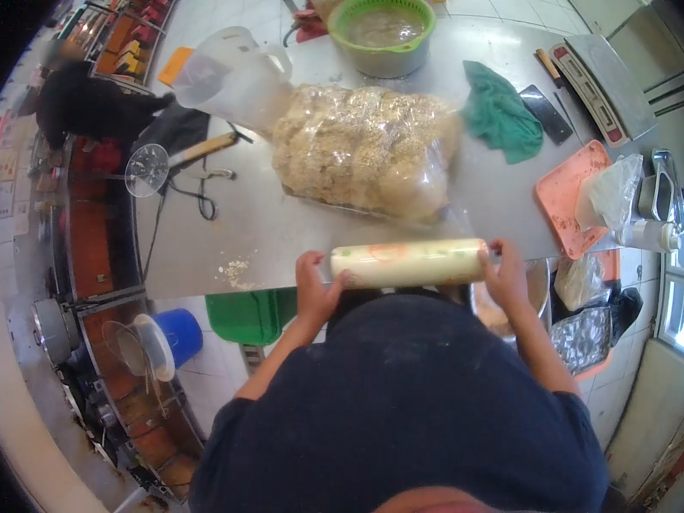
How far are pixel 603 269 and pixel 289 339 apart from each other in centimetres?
116.0

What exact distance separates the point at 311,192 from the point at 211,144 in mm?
384

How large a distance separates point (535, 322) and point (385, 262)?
30.5 cm

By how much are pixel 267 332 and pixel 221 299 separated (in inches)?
9.93

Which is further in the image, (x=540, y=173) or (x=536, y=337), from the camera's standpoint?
(x=540, y=173)

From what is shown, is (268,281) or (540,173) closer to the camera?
(540,173)

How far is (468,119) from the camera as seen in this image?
0.476 metres

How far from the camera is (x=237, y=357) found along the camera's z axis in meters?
1.773

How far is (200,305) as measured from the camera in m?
1.558

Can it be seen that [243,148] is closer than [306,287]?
No

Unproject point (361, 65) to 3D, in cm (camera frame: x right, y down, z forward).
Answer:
(3.8, -48.8, 54.0)

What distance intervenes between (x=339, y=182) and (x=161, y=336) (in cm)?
155.2

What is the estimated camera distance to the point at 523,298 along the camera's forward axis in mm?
383

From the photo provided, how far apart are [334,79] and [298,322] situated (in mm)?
573

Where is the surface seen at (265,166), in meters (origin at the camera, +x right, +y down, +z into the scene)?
(-0.197, -0.229, 0.624)

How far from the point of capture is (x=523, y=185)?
471 millimetres

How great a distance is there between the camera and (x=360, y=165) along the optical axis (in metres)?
0.459

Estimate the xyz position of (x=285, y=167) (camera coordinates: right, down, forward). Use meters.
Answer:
(-0.116, -0.179, 0.503)

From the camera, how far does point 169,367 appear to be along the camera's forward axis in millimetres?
1293

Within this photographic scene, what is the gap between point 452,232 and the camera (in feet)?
1.684

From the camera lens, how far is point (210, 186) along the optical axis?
0.674m
